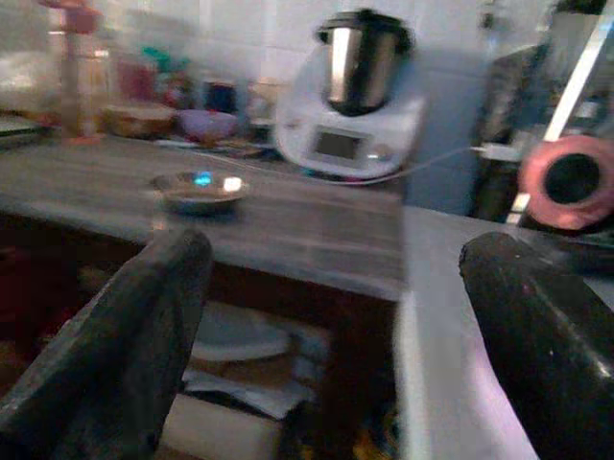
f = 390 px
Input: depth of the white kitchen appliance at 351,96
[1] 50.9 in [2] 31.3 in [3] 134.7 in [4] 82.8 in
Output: [2]
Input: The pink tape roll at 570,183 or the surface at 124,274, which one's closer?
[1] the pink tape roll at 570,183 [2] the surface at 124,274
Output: [2]
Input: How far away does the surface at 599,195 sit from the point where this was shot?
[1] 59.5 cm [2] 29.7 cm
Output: [1]
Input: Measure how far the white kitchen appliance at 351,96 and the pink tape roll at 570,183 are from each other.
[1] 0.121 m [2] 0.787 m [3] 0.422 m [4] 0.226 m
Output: [3]
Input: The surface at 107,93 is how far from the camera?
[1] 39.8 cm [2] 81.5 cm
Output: [2]
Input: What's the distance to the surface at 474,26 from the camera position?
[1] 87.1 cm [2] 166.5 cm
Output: [1]
